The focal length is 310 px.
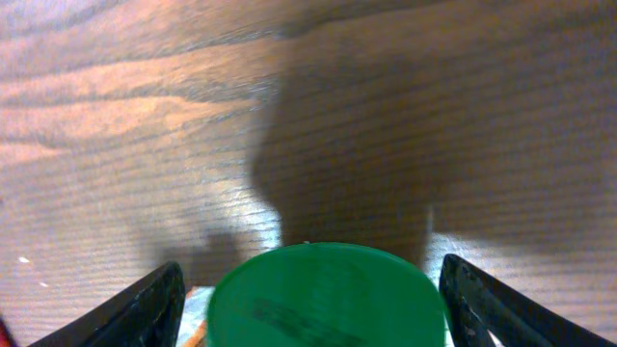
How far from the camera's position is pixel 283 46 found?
0.111m

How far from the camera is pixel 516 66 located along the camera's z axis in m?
0.094

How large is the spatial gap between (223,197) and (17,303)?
0.161 m

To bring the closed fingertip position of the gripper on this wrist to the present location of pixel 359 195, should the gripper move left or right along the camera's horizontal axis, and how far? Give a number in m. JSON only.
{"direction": "right", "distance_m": 0.020}

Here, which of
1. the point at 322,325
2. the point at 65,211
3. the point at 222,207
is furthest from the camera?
the point at 65,211

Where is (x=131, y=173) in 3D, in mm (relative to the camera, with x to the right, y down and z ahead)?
(-79, 0, 141)

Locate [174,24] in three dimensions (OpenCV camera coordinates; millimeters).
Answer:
(-50, -57, 120)

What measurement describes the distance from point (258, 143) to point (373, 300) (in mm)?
70

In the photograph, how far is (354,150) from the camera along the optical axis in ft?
0.368

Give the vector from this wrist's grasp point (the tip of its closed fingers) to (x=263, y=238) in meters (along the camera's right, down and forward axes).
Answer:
(-0.017, -0.007, 0.035)

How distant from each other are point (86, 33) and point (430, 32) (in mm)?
138

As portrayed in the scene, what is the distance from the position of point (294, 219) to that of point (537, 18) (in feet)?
0.333

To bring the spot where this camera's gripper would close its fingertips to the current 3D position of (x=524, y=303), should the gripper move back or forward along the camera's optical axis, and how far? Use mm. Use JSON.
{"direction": "back", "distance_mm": 30}

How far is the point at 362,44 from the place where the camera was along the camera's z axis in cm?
10.4

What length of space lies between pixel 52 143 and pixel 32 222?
0.050 meters

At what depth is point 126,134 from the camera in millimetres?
137

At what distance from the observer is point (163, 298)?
3.28 inches

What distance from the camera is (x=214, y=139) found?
126 millimetres

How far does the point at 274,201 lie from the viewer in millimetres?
125

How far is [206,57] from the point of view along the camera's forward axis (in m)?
0.119

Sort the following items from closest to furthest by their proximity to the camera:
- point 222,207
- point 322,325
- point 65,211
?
point 322,325
point 222,207
point 65,211

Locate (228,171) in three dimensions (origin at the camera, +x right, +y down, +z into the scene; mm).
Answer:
(-32, 0, 128)

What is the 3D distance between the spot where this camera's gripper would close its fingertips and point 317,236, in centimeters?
3.0

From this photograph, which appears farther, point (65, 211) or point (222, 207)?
point (65, 211)

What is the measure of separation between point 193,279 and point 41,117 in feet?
0.348

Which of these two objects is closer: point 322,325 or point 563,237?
point 322,325
